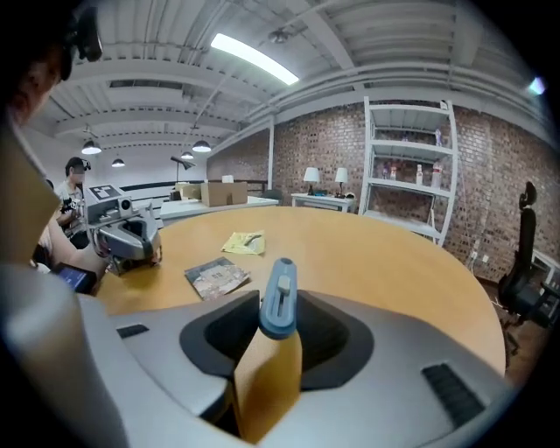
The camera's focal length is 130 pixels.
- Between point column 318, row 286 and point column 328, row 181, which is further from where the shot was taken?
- point column 328, row 181
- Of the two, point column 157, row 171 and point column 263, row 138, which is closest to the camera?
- point column 263, row 138
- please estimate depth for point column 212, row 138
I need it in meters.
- 4.37 m
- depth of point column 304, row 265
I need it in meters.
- 0.23 m
